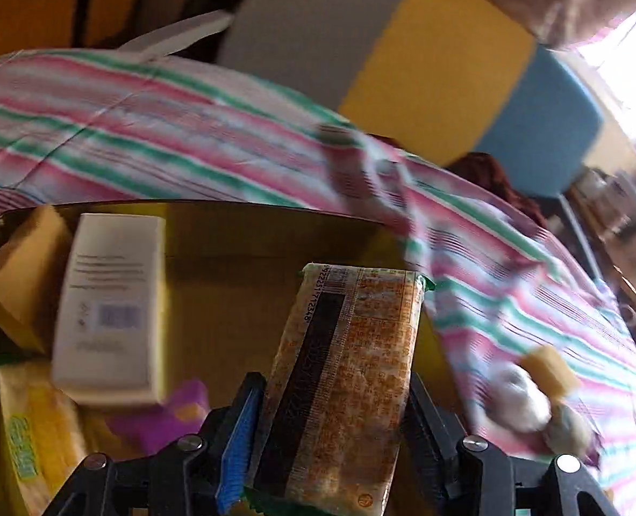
Estimate depth: the point at (x=147, y=107). [millimeters]
298 millimeters.
Which object, the open box at pixel (x=209, y=260) or the point at (x=562, y=325), has more distance to the camera?
The point at (x=562, y=325) is further away.
Say which is nearer to the lens: the cracker packet at pixel (x=344, y=390) or the striped tablecloth at pixel (x=134, y=120).
The cracker packet, it seems.
If I drew a straight line from the open box at pixel (x=209, y=260) to the point at (x=118, y=263), how long would it be, in millimeters?
I'd say 82 millimeters.
The point at (x=118, y=263) is less than 90 millimeters from camera, true? Reply YES or NO.
NO.
distance from camera to the point at (x=178, y=194), in millimeters?
Close to 248 millimeters.
